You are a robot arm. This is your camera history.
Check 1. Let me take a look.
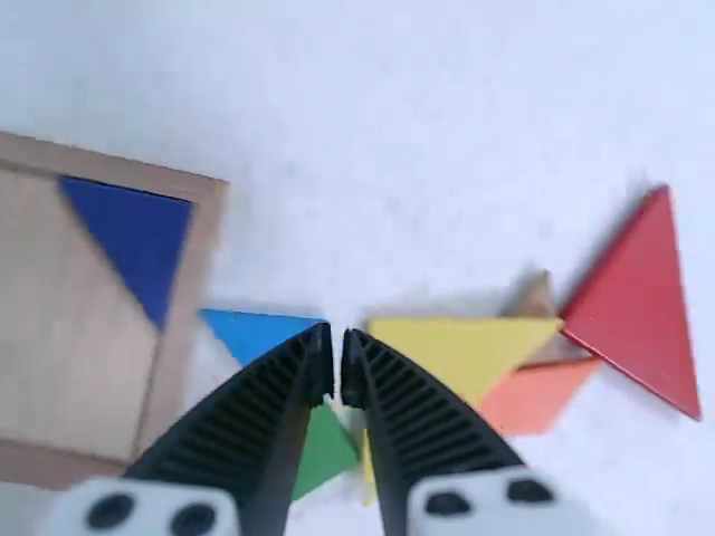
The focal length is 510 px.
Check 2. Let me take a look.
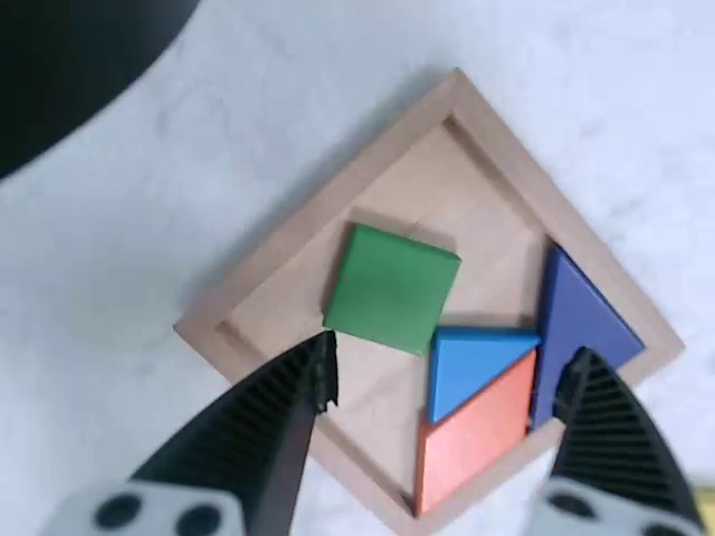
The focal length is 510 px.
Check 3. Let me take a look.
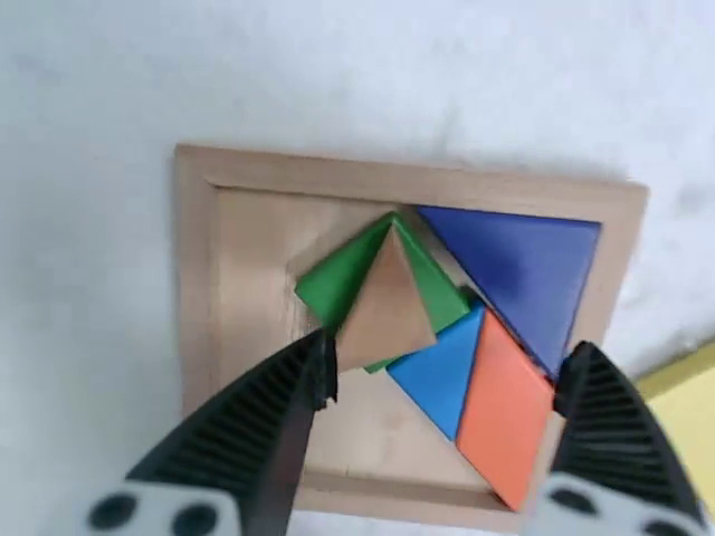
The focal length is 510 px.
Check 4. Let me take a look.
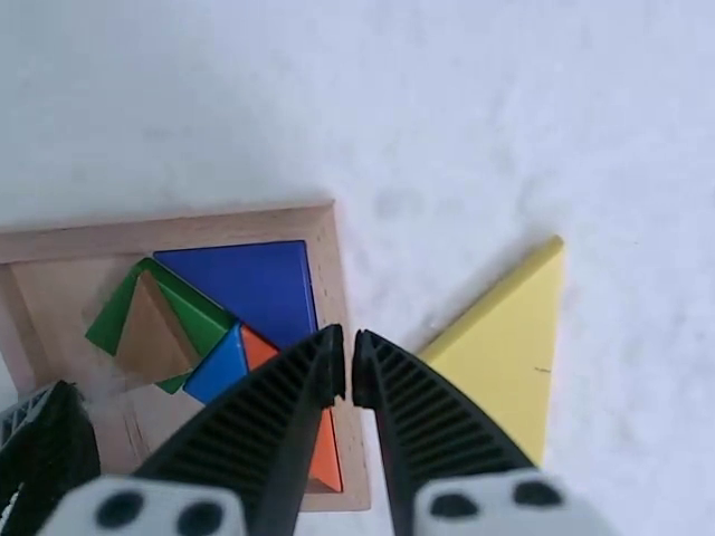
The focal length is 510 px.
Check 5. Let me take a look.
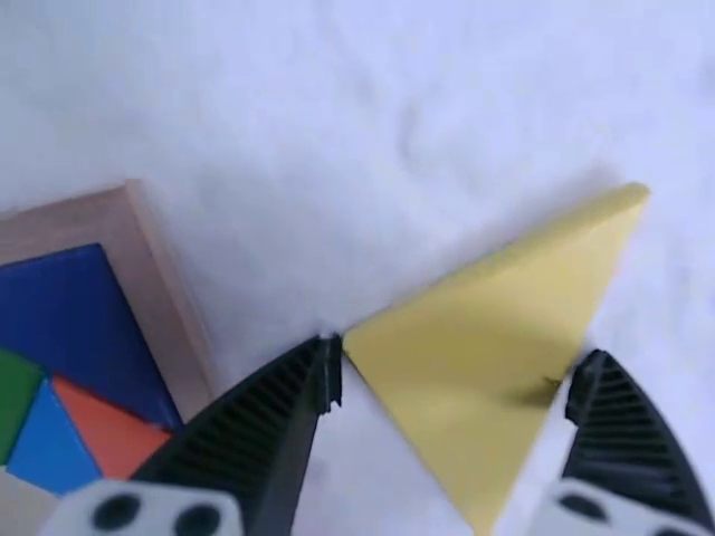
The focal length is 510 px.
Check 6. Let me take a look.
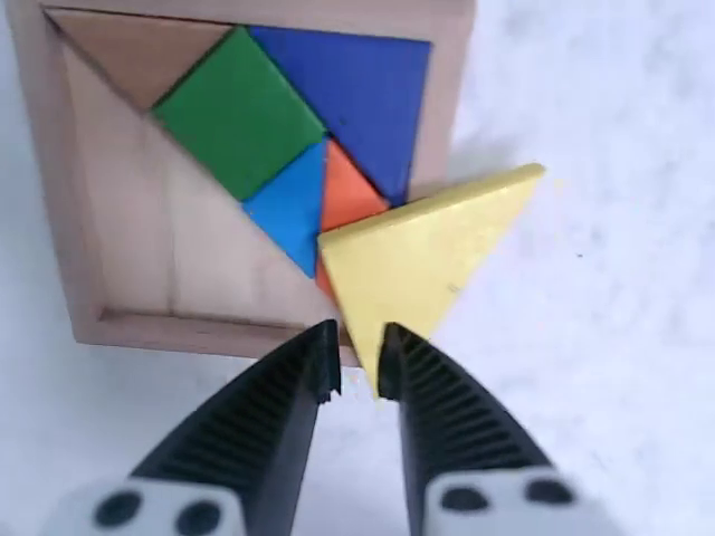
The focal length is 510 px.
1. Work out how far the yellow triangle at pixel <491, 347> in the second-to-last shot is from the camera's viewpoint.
10.7 cm
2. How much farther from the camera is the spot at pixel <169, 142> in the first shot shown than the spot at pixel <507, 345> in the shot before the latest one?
8.6 cm
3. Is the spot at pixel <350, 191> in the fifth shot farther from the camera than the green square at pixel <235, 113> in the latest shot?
no
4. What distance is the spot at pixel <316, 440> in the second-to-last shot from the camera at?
13.1 cm
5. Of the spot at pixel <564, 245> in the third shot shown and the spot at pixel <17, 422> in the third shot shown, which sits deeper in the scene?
the spot at pixel <17, 422> in the third shot shown
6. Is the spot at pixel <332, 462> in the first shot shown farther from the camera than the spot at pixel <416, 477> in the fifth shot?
yes
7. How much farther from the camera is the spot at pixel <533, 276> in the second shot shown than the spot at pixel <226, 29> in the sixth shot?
3.3 cm
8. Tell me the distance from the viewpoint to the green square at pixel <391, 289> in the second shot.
16.4 cm
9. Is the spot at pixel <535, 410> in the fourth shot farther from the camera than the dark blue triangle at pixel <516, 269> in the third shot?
yes
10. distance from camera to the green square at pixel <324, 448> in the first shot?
19.1 cm
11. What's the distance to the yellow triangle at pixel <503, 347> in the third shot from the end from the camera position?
16.4 cm
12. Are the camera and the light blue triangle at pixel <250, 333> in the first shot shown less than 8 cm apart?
no
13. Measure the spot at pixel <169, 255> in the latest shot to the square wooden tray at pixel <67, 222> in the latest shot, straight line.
3.3 cm
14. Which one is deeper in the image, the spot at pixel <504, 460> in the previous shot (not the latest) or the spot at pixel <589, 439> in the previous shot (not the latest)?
the spot at pixel <504, 460> in the previous shot (not the latest)
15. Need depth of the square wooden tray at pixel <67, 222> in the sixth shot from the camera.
16.8 cm
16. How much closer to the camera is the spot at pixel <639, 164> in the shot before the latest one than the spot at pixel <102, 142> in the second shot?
6.7 cm
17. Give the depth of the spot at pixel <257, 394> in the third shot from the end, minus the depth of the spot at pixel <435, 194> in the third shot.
-3.8 cm
